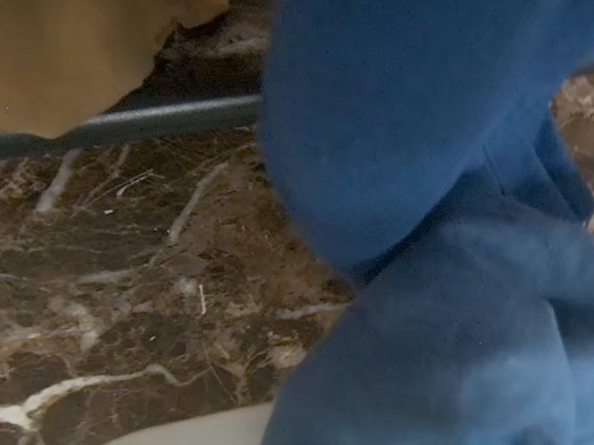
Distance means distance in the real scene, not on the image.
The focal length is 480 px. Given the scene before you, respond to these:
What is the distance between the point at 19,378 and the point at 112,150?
3.84 inches

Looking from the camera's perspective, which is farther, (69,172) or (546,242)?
(69,172)

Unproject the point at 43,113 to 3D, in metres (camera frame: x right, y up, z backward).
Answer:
(-0.057, 0.023, -0.146)

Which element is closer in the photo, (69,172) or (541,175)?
(541,175)

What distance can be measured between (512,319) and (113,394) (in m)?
0.180

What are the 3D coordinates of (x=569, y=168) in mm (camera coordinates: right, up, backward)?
(135, 27, -220)

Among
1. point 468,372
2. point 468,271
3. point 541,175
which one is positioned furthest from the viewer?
point 541,175

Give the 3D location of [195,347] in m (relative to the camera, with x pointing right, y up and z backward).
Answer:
(-0.041, -0.053, -0.231)

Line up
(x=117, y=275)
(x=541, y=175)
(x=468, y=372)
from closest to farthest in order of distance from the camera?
1. (x=468, y=372)
2. (x=541, y=175)
3. (x=117, y=275)

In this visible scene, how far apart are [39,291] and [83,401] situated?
0.155 feet

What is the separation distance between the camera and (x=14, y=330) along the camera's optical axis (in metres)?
0.242

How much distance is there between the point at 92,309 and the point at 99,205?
4.3 centimetres

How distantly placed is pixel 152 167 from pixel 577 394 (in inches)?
8.04

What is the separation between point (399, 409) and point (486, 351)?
25mm

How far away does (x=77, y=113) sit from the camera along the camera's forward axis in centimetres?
15.7

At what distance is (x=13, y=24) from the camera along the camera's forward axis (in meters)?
0.108

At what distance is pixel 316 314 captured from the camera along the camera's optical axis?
0.746ft

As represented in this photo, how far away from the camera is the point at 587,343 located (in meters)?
0.111

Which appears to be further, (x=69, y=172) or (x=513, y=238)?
(x=69, y=172)

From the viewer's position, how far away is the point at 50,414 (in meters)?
0.232

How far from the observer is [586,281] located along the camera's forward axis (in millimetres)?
125

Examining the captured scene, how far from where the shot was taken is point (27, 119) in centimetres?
14.6

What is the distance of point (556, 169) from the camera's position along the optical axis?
22.0cm
